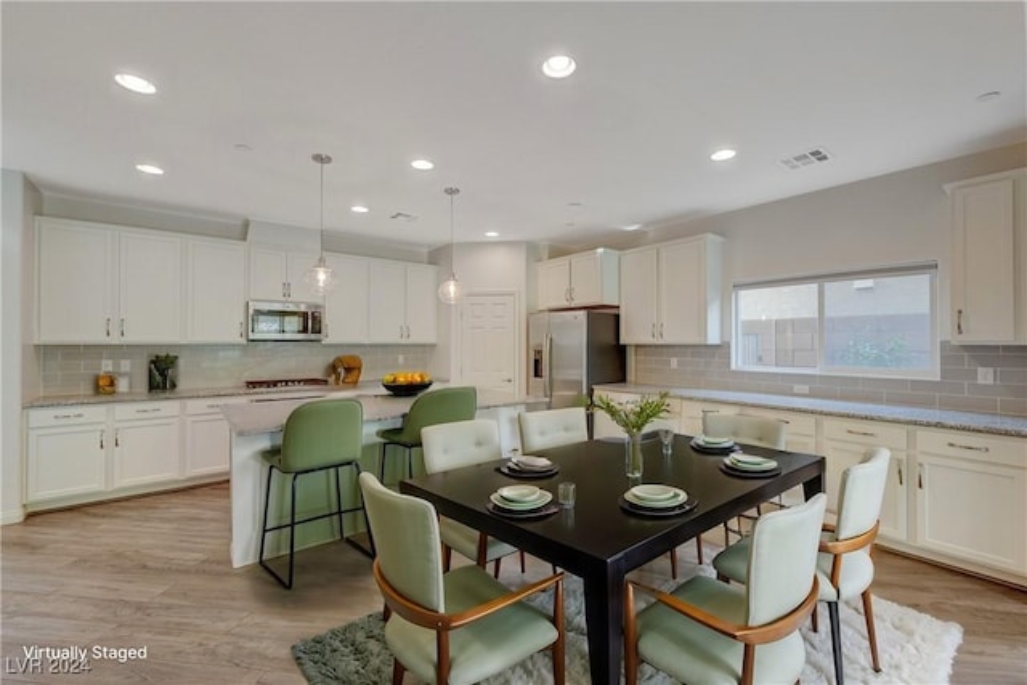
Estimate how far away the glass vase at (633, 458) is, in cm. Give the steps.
Edges: (634, 432), (634, 479)
True span ≈ 21.1 cm
Span in the image = 479 − 432 = 47 px
Focal length ≈ 470 px
Depth = focal length × true span / span in the image = 470 × 21.1 / 47 = 211.0 cm
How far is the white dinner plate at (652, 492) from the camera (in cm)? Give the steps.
Edges: (626, 493), (686, 495)
True span ≈ 23.1 cm
Span in the image = √((686 − 626)² + (495 − 493)²) = 60 px
Depth = focal length × true span / span in the image = 470 × 23.1 / 60 = 180.9 cm
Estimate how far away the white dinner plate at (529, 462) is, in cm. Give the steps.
Edges: (510, 461), (553, 464)
True span ≈ 20.7 cm
Span in the image = √((553 − 510)² + (464 − 461)²) = 43 px
Depth = focal length × true span / span in the image = 470 × 20.7 / 43 = 226.3 cm
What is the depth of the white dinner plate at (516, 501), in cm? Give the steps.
Edges: (490, 501), (552, 499)
True span ≈ 23.2 cm
Span in the image = √((552 − 490)² + (501 − 499)²) = 62 px
Depth = focal length × true span / span in the image = 470 × 23.2 / 62 = 175.9 cm
